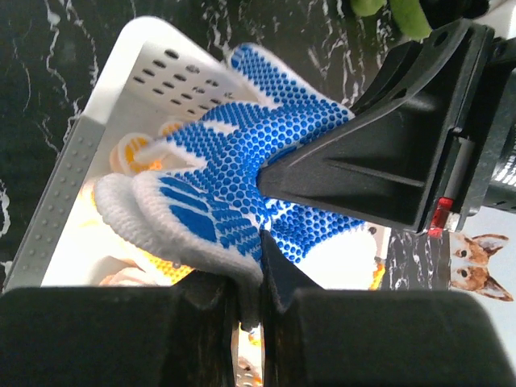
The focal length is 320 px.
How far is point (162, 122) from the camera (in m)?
0.240
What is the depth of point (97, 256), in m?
0.217
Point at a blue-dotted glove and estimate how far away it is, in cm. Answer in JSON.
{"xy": [199, 215], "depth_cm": 10.3}
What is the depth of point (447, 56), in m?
0.140
